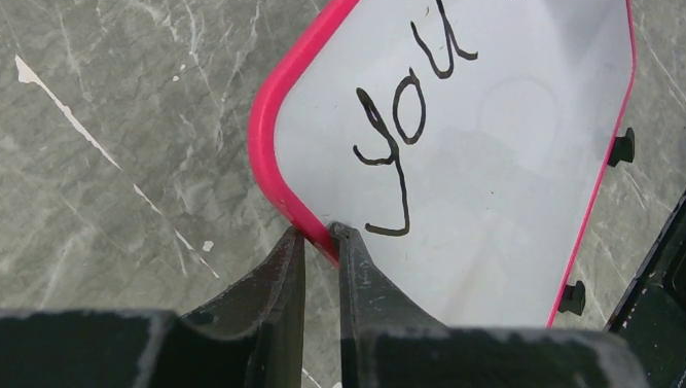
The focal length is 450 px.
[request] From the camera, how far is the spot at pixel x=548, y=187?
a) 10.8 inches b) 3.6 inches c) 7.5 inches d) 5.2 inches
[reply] a
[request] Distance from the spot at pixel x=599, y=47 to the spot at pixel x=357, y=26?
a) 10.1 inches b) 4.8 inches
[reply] a
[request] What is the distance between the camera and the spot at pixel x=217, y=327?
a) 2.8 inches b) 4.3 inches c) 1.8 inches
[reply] a
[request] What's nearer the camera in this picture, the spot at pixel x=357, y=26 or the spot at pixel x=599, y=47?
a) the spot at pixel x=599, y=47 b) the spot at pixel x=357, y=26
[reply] b
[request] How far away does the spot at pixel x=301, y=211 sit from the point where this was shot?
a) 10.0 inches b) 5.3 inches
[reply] b
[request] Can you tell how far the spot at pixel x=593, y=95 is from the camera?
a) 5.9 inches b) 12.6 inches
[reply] b
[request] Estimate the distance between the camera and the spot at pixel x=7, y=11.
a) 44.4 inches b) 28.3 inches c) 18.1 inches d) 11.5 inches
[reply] d
